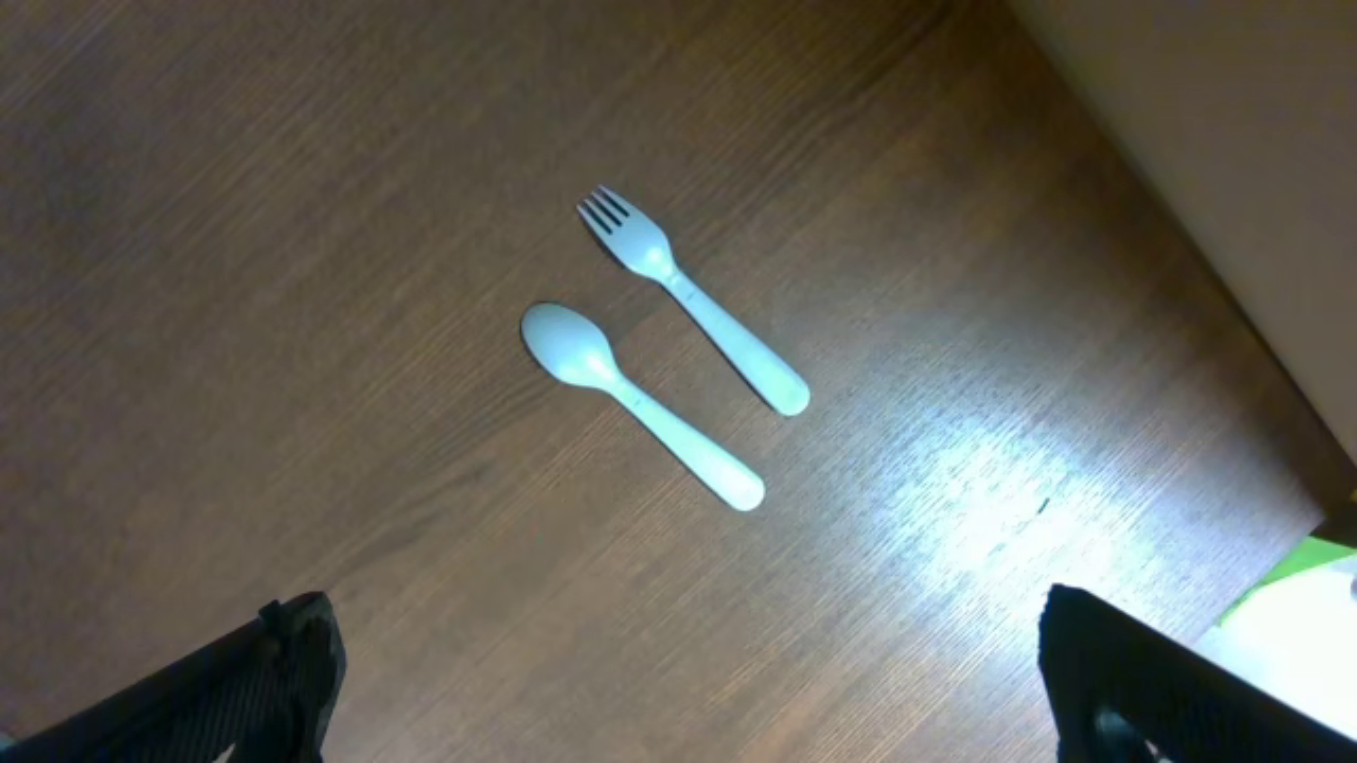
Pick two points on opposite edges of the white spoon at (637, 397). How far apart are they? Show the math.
Actual span ≈ 15.9 cm
Opposite edges: (527, 315), (764, 493)
Apparent span = √((764 - 527)² + (493 - 315)²) = 296 px
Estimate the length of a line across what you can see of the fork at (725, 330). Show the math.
Actual span ≈ 15.8 cm
Opposite edges: (590, 196), (802, 407)
Apparent span = √((802 - 590)² + (407 - 196)²) = 299 px
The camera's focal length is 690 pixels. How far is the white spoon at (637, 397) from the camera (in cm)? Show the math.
Distance from the camera = focal length × actual span / apparent span = 690 × 15.9 / 296 = 37.1 cm
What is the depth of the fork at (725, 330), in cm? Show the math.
Distance from the camera = focal length × actual span / apparent span = 690 × 15.8 / 299 = 36.5 cm
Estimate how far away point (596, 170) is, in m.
0.355
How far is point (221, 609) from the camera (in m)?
0.355
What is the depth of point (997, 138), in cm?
37.8
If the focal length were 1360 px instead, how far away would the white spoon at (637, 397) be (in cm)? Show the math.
Distance from the camera = focal length × actual span / apparent span = 1360 × 15.9 / 296 = 73.1 cm
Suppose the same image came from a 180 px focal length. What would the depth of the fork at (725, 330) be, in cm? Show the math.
Distance from the camera = focal length × actual span / apparent span = 180 × 15.8 / 299 = 9.5 cm
